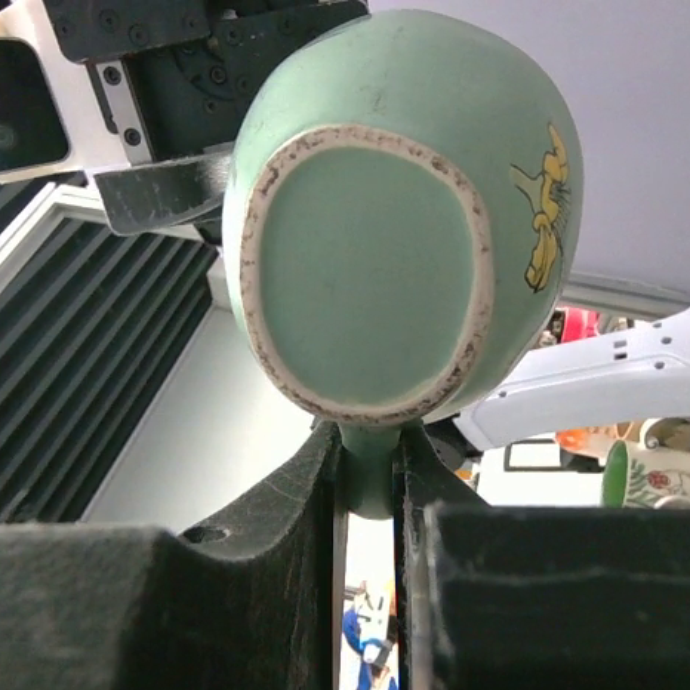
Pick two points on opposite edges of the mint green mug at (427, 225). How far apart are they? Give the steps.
True size ≈ 6.5 cm
Edge pixels: (228, 190), (574, 252)
Apparent size = √((574 - 228)² + (252 - 190)²) = 352 px
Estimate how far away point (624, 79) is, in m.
0.537
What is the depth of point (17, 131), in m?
0.203
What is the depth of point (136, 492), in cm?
306.0
